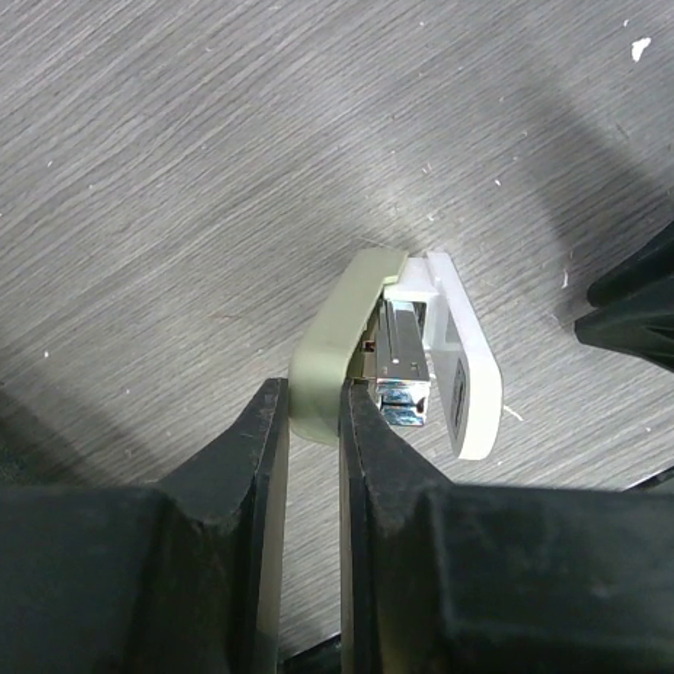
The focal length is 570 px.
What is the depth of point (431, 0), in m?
0.25
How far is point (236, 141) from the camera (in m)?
0.27
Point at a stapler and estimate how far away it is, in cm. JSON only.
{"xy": [396, 310], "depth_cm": 18.9}
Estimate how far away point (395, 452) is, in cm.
9.5
